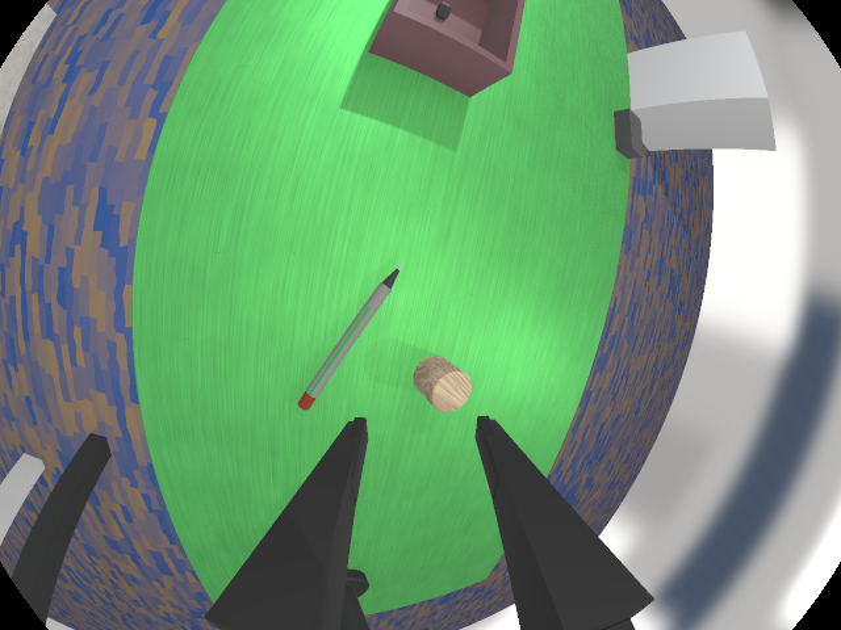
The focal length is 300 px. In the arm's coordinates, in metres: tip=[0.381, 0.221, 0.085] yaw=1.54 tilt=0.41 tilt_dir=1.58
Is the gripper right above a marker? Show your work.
Marker: pixel (347, 340)
Where the gripper would land: (354, 340)
Gap right in the picture ≈ -0.007 m
Gap up in the picture ≈ 0.005 m
Picture right, in the arm's axes = (cos(yaw), sin(yaw)) = (cos(1.54), sin(1.54)) = (0.031, 1.000)
Picture up, in the arm's axes = (-sin(yaw), cos(yaw)) = (-1.000, 0.031)
Move = gap right × picture right + gap up × picture up = -0.007 × (0.031, 1.000) + 0.005 × (-1.000, 0.031) = (-0.005, -0.007) m
Goal = tip + move = (0.381, 0.221) + (-0.005, -0.007) = (0.376, 0.214) m
Length of the move = √((-0.005)² + (-0.007)²) = 0.009 m
Lined up (within 0.02 m)? 0.009 < 0.02, so yes
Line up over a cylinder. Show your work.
Cylinder: pixel (442, 383)
Where the gripper would land: (354, 340)
Gap right in the picture ≈ 0.063 m
Gap up in the picture ≈ -0.035 m
Picture right, in the arm's axes = (cos(yaw), sin(yaw)) = (cos(1.54), sin(1.54)) = (0.031, 1.000)
Picture up, in the arm's axes = (-sin(yaw), cos(yaw)) = (-1.000, 0.031)
Move = gap right × picture right + gap up × picture up = 0.063 × (0.031, 1.000) + (-0.035) × (-1.000, 0.031) = (0.037, 0.062) m
Goal = tip + move = (0.381, 0.221) + (0.037, 0.062) = (0.418, 0.283) m
Length of the move = √(0.037² + 0.062²) = 0.072 m
Lined up already (within 0.02 m)? 0.072 ≥ 0.02, so no
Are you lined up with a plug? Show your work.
Plug: pixel (443, 11)
Where the gripper would land: (354, 340)
Gap right in the picture ≈ 0.082 m
Gap up in the picture ≈ 0.328 m
Picture right, in the arm's axes = (cos(yaw), sin(yaw)) = (cos(1.54), sin(1.54)) = (0.031, 1.000)
Picture up, in the arm's axes = (-sin(yaw), cos(yaw)) = (-1.000, 0.031)
Move = gap right × picture right + gap up × picture up = 0.082 × (0.031, 1.000) + 0.328 × (-1.000, 0.031) = (-0.325, 0.092) m
Goal = tip + move = (0.381, 0.221) + (-0.325, 0.092) = (0.056, 0.313) m
Length of the move = √((-0.325)² + 0.092²) = 0.338 m
Lined up (within 0.02 m)? 0.338 ≥ 0.02, so no
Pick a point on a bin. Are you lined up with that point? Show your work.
Bin: pixel (447, 47)
Where the gripper would land: (354, 340)
Gap right in the picture ≈ 0.062 m
Gap up in the picture ≈ 0.242 m
Picture right, in the arm's axes = (cos(yaw), sin(yaw)) = (cos(1.54), sin(1.54)) = (0.031, 1.000)
Picture up, in the arm's axes = (-sin(yaw), cos(yaw)) = (-1.000, 0.031)
Move = gap right × picture right + gap up × picture up = 0.062 × (0.031, 1.000) + 0.242 × (-1.000, 0.031) = (-0.240, 0.070) m
Goal = tip + move = (0.381, 0.221) + (-0.240, 0.070) = (0.141, 0.291) m
Length of the move = √((-0.240)² + 0.070²) = 0.250 m
Lined up (within 0.02 m)? 0.250 ≥ 0.02, so no
